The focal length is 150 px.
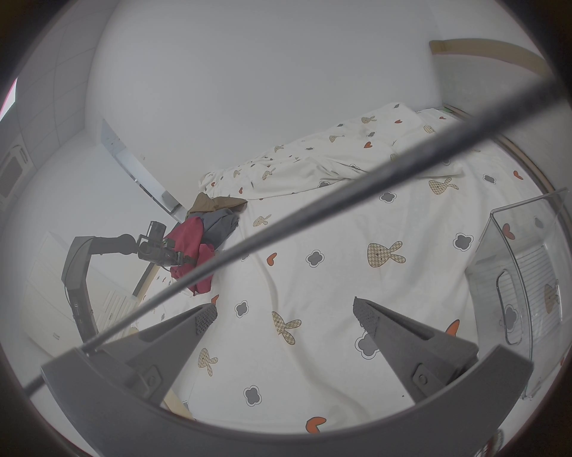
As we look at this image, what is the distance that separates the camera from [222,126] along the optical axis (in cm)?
102.9

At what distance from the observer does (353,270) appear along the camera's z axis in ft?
1.012

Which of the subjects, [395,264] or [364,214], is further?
[364,214]

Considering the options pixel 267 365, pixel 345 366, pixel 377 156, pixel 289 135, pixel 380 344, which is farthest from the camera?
pixel 289 135

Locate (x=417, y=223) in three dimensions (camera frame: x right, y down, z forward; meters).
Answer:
(0.303, -0.014, 0.287)

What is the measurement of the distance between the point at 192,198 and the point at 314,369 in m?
2.185

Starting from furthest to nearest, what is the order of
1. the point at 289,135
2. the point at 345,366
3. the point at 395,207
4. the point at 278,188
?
the point at 289,135 > the point at 278,188 > the point at 395,207 > the point at 345,366

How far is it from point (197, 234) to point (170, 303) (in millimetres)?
357

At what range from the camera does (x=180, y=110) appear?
3.103ft

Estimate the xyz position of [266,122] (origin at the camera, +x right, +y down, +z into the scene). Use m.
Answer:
(-0.129, -0.745, 0.941)

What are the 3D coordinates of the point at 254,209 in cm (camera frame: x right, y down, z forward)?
(-14.7, -9.5, 72.5)

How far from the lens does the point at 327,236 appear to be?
40.4 cm

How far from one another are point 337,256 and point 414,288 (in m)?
0.178

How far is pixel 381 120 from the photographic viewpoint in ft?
1.954

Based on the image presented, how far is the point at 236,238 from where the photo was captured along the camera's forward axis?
25.11 inches

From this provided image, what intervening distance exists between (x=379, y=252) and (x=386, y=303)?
0.111 m

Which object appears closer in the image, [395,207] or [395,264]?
[395,264]

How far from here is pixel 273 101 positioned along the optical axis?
81.8 cm

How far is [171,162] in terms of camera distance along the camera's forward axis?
4.729ft

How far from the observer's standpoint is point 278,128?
959mm

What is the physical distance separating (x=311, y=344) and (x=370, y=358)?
0.110 m

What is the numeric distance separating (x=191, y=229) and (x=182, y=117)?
45.81 inches

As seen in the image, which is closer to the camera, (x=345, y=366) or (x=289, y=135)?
(x=345, y=366)
